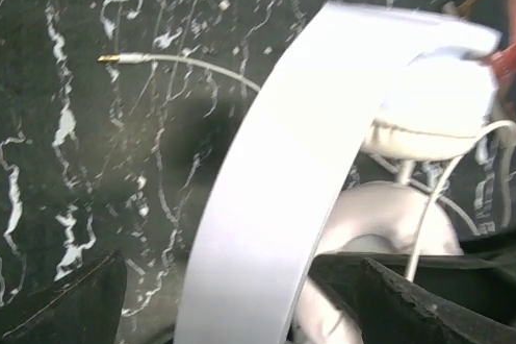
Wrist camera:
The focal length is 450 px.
**Question:** With x increasing to the right across the image, is the x-coordinate of the on-ear headphones at 435,114 less than that of the headband at 268,197?
**Answer:** no

**Question:** Would moving the headband at 268,197 leftward in the camera view bring it horizontally closer to the on-ear headphones at 435,114?
**Answer:** no

